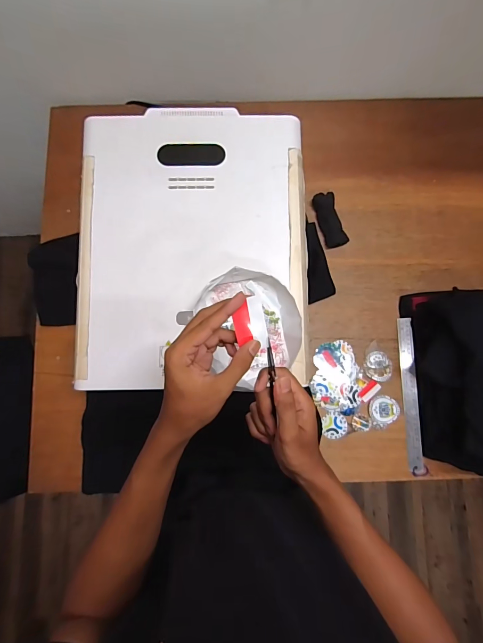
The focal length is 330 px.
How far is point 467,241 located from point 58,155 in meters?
0.98

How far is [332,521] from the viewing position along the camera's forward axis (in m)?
0.38

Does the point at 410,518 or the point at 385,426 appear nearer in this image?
the point at 385,426

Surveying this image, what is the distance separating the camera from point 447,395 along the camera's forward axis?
0.65 meters

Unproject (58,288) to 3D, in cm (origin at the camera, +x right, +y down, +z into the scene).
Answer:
(-42.1, -7.5, 76.2)

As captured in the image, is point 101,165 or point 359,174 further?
point 359,174

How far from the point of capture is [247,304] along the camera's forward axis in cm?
35.2

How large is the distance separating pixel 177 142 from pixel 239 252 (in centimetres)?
23.9

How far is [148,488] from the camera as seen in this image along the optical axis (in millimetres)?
347

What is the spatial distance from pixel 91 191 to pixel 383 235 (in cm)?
63.3

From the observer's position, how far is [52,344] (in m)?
0.72

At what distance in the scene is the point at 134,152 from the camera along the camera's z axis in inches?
24.52

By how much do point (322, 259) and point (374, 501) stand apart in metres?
1.21

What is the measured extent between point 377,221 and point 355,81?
35.8cm

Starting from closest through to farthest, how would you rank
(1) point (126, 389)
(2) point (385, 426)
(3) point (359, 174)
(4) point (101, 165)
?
(1) point (126, 389), (4) point (101, 165), (2) point (385, 426), (3) point (359, 174)

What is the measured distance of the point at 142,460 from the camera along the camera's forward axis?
346 millimetres

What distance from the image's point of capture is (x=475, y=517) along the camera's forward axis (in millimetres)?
1431

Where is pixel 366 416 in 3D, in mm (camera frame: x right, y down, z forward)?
(268, 206, 714)

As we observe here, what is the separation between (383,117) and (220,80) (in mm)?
424

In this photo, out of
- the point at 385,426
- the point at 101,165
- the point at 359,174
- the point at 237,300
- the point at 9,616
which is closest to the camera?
the point at 237,300

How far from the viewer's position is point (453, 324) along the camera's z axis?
0.64 meters

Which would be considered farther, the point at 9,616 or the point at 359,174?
the point at 9,616

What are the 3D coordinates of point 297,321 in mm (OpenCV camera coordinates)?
(90, 2, 541)
